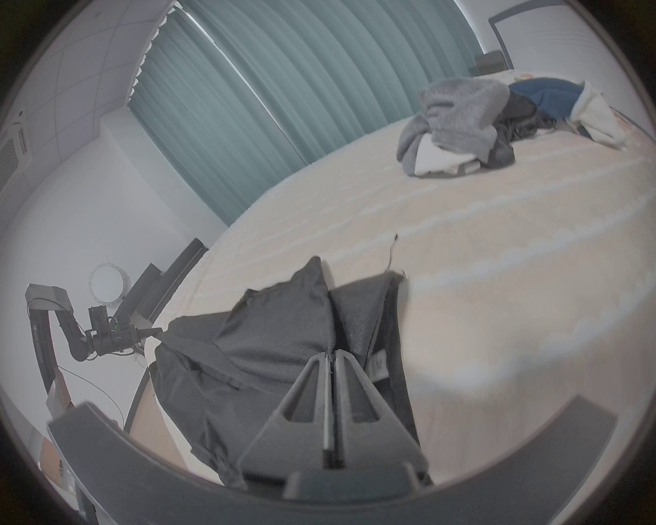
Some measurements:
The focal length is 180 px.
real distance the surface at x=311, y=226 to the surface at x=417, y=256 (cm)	22.2
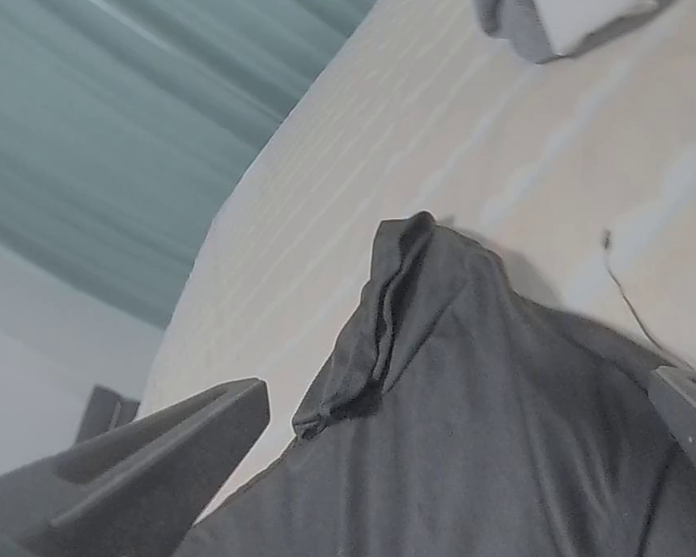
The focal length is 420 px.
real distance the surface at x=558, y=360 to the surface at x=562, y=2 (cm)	19.7
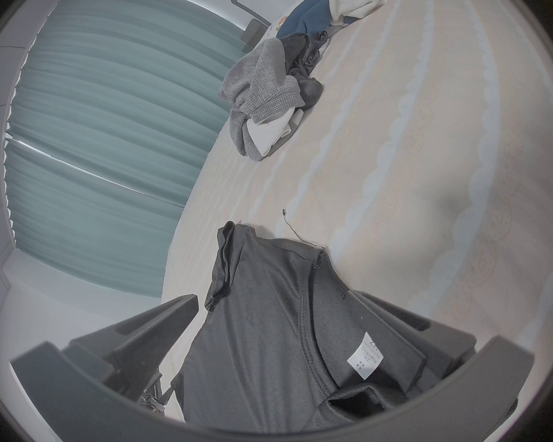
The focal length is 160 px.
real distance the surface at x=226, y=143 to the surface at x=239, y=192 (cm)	40.0
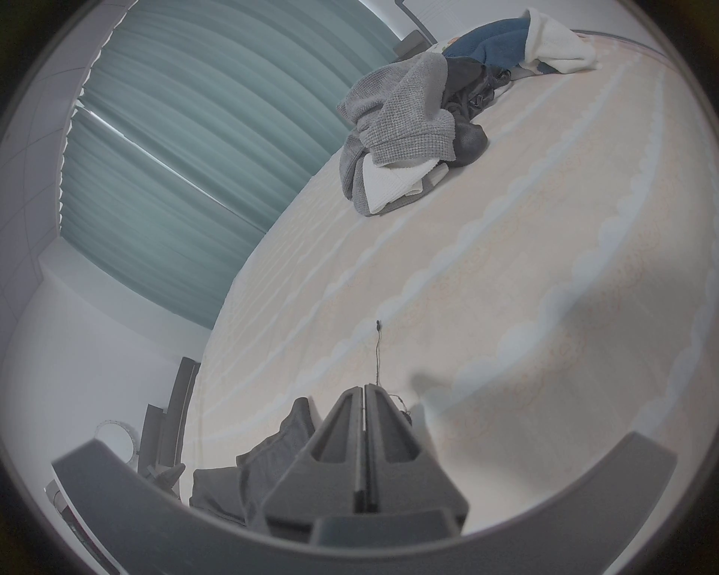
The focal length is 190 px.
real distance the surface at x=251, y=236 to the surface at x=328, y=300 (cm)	154.2
